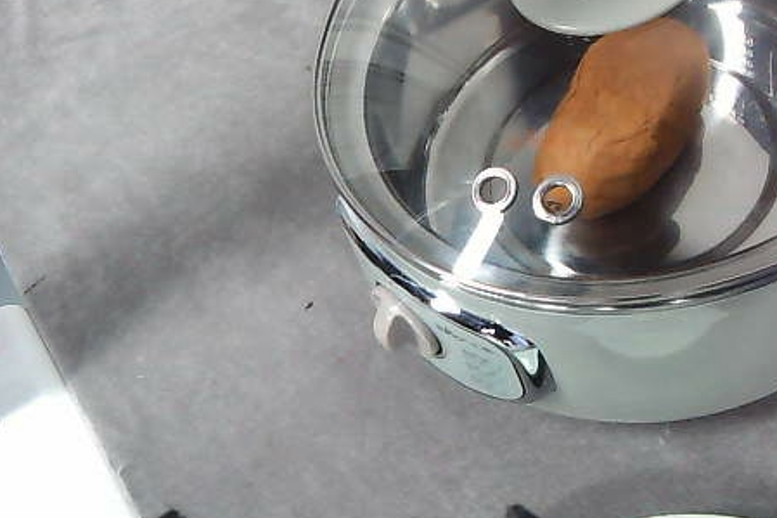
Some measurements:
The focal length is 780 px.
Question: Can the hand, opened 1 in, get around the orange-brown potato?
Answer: No.

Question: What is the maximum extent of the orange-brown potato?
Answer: 3.3 in.

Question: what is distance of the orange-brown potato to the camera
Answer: 12.5 in.

